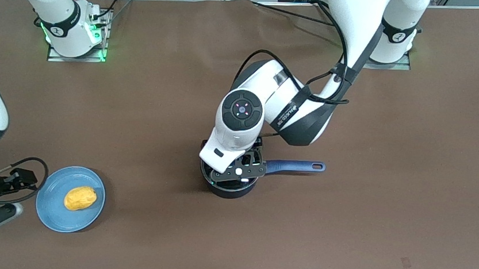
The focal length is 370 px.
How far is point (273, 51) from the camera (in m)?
1.25
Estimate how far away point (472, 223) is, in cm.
108.0
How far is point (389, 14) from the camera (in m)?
1.10
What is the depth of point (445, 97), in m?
1.21
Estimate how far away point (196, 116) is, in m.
1.19
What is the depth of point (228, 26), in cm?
129.1
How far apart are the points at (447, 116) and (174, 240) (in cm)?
93.5
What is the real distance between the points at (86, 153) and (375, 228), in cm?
88.5
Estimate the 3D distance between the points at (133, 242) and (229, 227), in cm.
27.5
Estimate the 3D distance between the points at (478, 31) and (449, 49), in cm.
13.0
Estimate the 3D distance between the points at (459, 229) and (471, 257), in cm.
8.0
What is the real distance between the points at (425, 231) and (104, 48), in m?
1.17
